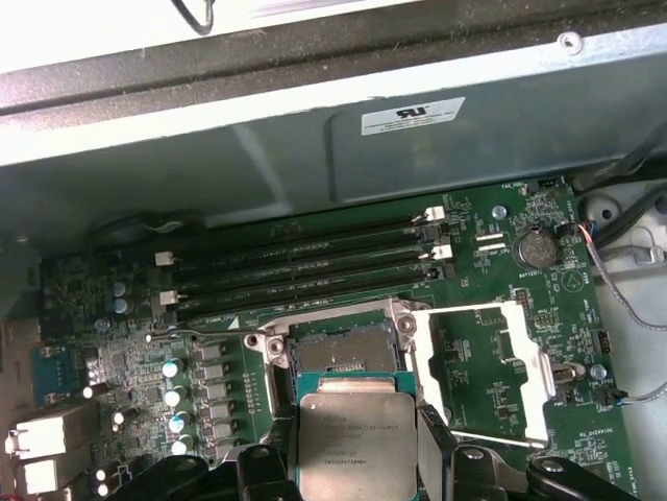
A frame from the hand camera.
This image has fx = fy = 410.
Does the point at (255, 475) appear deeper in the image than the point at (453, 373)? (Y/N)
N
quick q: the point at (226, 484) under 200 millimetres from the cam? (Y/N)
Y
Give me the range from the camera to the point at (482, 379).
221 millimetres
What's the camera's distance to the point at (478, 23)?
81 millimetres
Depth of the point at (441, 432) from the viewer?
127 millimetres
How far is it from the point at (179, 422) over to the point at (482, 379)?
161 millimetres
If I drew a straight line from the point at (226, 484) to the point at (478, 23), how long would it be?
118 millimetres
What is the depth value of the point at (179, 422)?
213 millimetres
